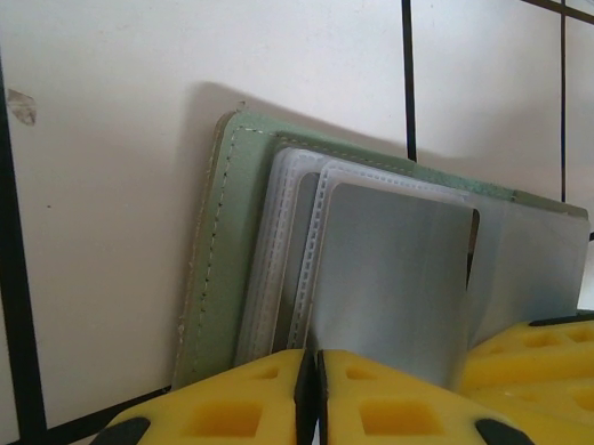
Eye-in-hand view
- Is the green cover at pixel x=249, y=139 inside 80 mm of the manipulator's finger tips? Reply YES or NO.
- YES
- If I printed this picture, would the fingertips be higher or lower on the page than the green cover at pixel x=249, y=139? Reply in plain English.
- The fingertips are lower in the picture.
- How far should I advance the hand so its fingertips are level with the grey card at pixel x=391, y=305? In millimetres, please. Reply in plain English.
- To be level with the grey card at pixel x=391, y=305, the gripper must still advance 15 mm.
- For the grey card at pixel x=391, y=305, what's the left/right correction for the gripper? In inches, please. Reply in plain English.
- With respect to the gripper tips, the lateral displacement of the grey card at pixel x=391, y=305 is 0.7 in right.
